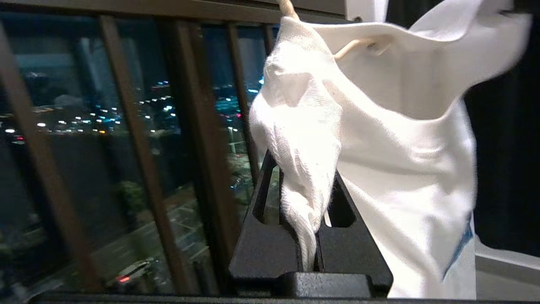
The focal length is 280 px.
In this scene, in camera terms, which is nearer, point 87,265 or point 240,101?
point 87,265

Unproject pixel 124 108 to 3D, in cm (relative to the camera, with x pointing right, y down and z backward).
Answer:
(-23.9, -7.7, -45.0)

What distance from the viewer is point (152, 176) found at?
50.1cm

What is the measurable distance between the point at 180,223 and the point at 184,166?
116 millimetres

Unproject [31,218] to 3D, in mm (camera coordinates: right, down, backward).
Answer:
(-334, 89, -381)

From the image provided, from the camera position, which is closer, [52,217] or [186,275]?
[52,217]

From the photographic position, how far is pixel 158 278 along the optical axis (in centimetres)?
53.9

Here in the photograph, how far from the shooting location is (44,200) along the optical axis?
387 mm

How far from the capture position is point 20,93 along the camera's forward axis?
35.3cm

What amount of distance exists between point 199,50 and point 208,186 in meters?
0.274

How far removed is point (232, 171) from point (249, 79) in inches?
8.68

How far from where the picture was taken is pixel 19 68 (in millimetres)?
351

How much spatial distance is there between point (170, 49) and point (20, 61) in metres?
0.215

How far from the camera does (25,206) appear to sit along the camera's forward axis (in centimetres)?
37.4

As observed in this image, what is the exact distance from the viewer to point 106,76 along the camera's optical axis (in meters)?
0.427

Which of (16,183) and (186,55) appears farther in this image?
(186,55)

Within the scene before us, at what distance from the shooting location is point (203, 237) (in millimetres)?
619

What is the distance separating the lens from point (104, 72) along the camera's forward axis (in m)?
0.423

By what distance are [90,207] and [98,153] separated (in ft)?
0.280

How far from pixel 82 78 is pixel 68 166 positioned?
0.131 meters

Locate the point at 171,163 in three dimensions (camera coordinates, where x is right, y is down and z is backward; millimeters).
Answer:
(-190, 15, -529)
